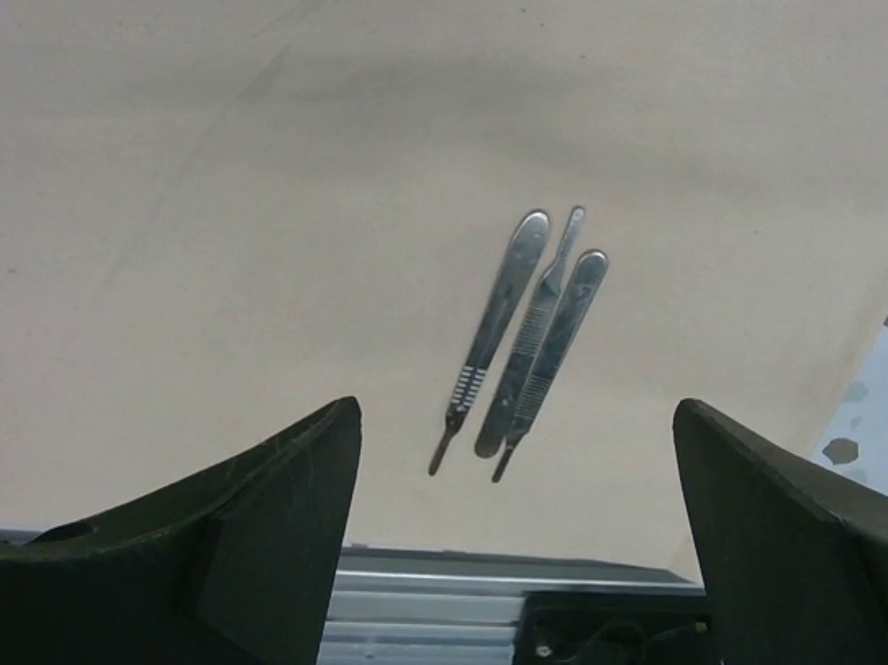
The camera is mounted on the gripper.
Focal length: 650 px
Looking at the image, how far left or right of the fingertips is the slim silver instrument located at (x=526, y=248) (cm)?
0.3 to the right

camera to the slim silver instrument located at (x=526, y=248) distance pls
(Unit: cm)
23.5

